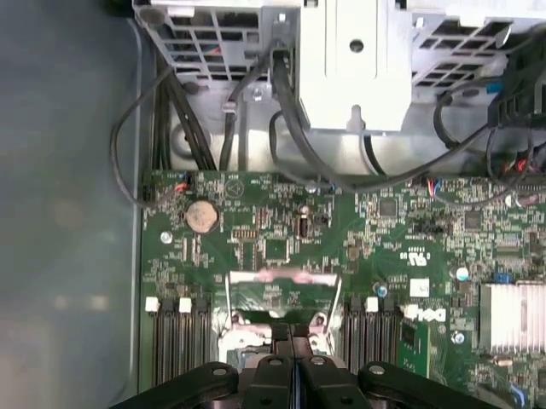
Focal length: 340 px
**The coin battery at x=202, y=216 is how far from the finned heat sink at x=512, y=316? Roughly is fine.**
Looks like 21 cm.

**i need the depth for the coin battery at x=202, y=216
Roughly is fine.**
22 cm from the camera.

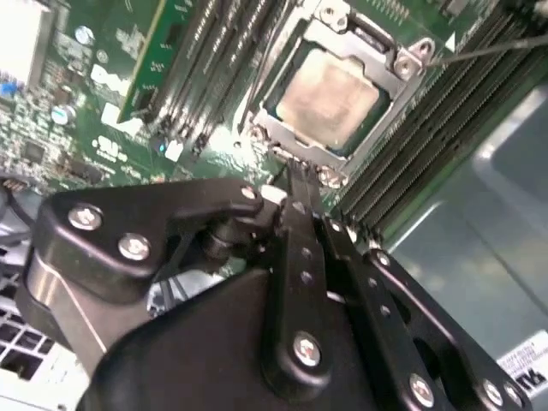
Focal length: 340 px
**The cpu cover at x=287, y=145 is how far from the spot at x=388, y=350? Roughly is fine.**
Looks like 13 cm.

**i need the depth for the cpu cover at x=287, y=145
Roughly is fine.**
19 cm from the camera.

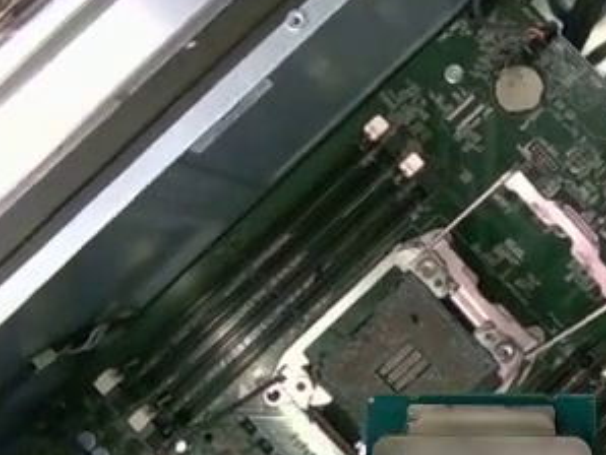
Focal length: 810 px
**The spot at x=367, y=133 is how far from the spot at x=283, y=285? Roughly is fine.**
Looks like 7 cm.

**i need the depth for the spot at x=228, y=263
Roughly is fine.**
35 cm from the camera.

